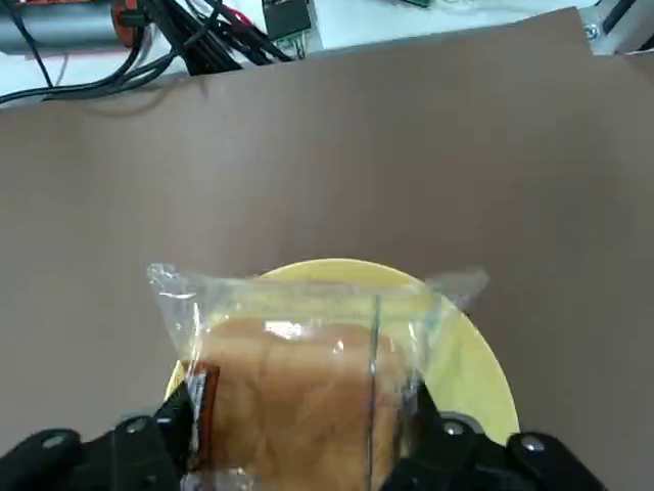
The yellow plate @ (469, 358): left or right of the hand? right
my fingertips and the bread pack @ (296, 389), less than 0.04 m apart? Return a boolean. True
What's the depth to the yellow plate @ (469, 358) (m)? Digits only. 0.213
